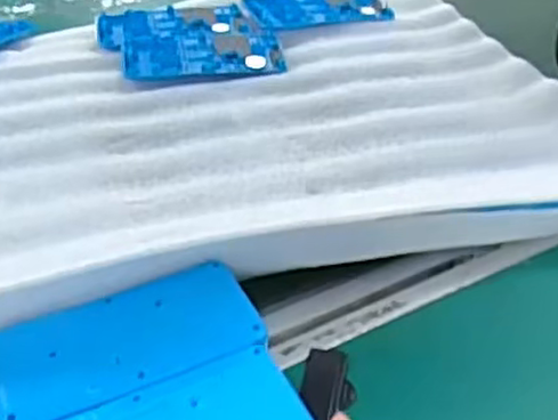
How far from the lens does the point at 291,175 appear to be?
50.3 cm

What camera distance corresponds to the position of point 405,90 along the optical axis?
2.009 feet

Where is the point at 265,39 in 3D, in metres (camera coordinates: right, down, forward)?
(-0.012, -0.149, 0.677)

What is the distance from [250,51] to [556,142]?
0.26 m

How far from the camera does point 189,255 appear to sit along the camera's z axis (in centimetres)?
43.8

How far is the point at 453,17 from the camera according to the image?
718mm

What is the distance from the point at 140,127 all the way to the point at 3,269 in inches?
7.34

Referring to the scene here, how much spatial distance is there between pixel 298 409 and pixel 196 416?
0.154ft

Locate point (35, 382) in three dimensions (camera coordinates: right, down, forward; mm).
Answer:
(-117, 83, 380)

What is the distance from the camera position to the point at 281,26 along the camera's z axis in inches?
27.30

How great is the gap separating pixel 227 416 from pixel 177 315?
0.07 meters

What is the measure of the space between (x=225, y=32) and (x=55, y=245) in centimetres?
31.8

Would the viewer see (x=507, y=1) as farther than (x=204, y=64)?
Yes

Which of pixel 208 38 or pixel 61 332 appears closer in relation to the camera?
pixel 61 332

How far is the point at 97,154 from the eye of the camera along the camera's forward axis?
54.1 cm

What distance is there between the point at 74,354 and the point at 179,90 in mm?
275

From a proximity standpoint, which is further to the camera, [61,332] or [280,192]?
[280,192]

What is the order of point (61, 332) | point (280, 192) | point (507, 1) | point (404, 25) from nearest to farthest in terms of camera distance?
point (61, 332), point (280, 192), point (404, 25), point (507, 1)

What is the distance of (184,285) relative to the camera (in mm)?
430

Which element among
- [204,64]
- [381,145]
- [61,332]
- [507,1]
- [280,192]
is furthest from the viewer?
[507,1]

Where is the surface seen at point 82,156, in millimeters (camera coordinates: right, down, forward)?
(-135, -37, 538)

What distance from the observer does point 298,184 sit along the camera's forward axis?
1.610 feet

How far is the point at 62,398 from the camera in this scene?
1.221ft
